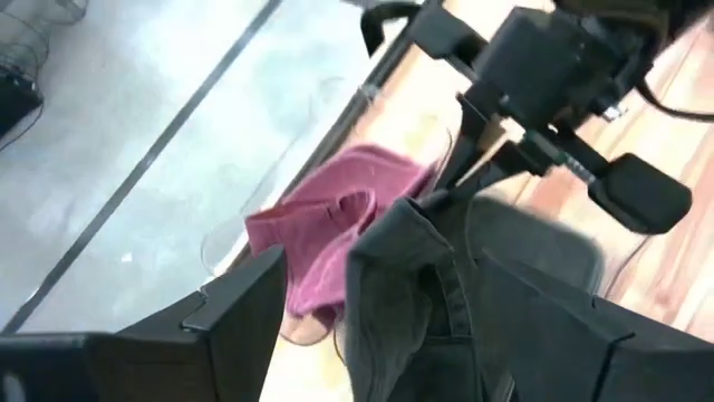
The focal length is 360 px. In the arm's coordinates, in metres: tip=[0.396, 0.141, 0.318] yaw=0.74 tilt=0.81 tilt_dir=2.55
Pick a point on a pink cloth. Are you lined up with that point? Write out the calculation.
Pink cloth: at (334, 223)
Where the gripper would land if it went straight down: (437, 335)
Error right in the image ≈ -0.105 m
Error up in the image ≈ 0.122 m
Image right, in the arm's axes = (cos(yaw), sin(yaw)) = (cos(0.74), sin(0.74)) = (0.738, 0.674)
Image up, in the arm's axes = (-sin(yaw), cos(yaw)) = (-0.674, 0.738)
Move = error right · image right + error up · image up = -0.105 · (0.738, 0.674) + 0.122 · (-0.674, 0.738) = (-0.160, 0.019) m
New position = tip + move = (0.396, 0.141) + (-0.160, 0.019) = (0.236, 0.160) m
Distance to move = √((-0.160)² + 0.019²) = 0.161 m
Lined up (within 0.02 m)? 0.161 ≥ 0.02, so no
